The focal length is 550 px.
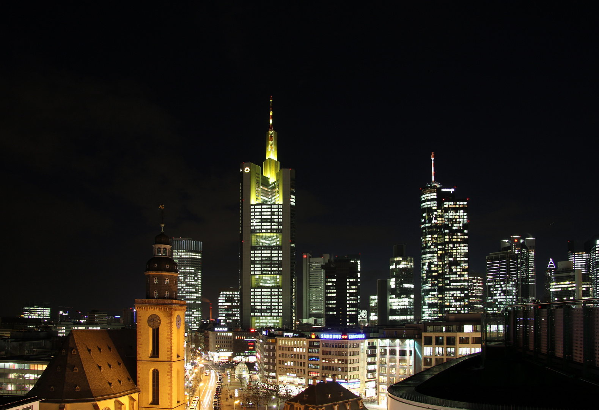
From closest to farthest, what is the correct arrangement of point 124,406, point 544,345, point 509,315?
point 544,345, point 509,315, point 124,406

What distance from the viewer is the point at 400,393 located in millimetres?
35656

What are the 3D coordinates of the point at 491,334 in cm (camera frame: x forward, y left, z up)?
(5744, -2011, -1353)

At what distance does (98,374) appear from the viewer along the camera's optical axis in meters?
61.9

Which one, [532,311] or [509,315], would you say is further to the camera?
[509,315]

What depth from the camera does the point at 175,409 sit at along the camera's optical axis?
64.2 m

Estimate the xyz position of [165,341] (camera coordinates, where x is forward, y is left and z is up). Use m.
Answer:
(64.81, 15.79, -16.17)

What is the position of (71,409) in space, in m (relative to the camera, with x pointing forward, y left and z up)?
(59.19, 24.65, -22.05)

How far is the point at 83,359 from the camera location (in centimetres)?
6159

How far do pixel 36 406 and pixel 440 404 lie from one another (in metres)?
40.4

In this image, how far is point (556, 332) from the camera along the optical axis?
37375 millimetres

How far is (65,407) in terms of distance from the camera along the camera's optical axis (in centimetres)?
5891

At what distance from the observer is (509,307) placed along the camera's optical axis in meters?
54.4

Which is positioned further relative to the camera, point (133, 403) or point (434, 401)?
point (133, 403)

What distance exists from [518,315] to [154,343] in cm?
4111

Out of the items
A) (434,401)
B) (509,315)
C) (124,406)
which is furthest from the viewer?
(124,406)

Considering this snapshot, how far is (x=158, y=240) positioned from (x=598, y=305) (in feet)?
166

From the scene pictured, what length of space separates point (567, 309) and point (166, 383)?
1804 inches

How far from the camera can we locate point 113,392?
6178 cm

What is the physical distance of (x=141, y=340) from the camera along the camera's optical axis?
65.1 metres

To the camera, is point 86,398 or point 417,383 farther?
point 86,398

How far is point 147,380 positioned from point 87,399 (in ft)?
24.3

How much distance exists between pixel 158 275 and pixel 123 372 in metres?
11.9
